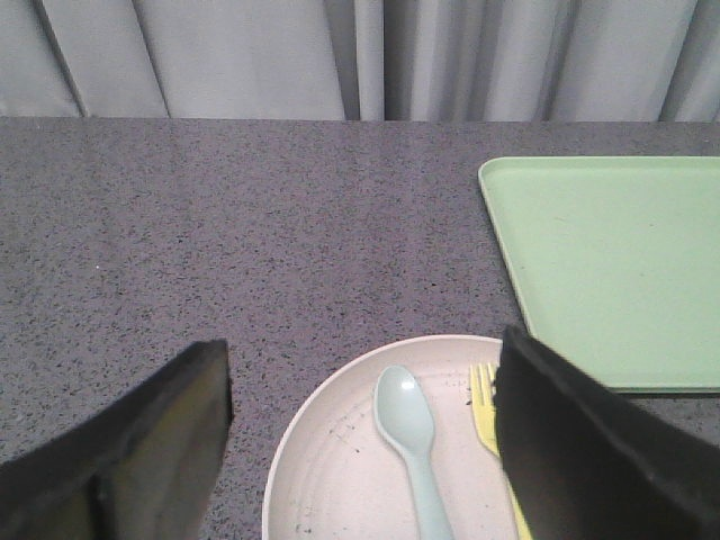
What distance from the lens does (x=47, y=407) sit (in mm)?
320

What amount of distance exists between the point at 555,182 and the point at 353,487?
34.4 centimetres

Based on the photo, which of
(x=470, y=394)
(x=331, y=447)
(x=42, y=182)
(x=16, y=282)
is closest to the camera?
(x=331, y=447)

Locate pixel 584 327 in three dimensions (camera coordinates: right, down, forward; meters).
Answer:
(0.149, 0.055, 0.370)

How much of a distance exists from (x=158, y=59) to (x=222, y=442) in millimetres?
558

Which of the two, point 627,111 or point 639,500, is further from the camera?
point 627,111

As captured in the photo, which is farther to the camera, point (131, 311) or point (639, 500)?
point (131, 311)

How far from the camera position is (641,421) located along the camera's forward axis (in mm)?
77

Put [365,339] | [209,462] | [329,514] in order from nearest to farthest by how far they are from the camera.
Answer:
1. [209,462]
2. [329,514]
3. [365,339]

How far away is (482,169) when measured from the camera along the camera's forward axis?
1.665 ft

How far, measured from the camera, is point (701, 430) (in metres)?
0.311

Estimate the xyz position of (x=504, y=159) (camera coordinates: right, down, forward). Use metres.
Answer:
(0.136, -0.081, 0.524)

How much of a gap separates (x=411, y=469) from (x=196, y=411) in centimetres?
21.7

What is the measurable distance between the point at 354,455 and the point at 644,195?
35.6 cm

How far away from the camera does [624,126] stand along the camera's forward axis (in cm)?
61.1

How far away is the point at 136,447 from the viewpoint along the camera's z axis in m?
0.073

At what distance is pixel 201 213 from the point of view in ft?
1.554

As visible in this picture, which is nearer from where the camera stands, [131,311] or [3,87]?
[131,311]

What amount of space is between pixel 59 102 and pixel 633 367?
1.986 feet

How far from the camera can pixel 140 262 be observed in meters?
0.423

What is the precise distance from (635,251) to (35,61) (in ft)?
1.959

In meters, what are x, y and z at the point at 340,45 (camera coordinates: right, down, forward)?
(-0.022, -0.209, 0.579)

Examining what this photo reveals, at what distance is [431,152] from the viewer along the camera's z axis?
0.563 metres
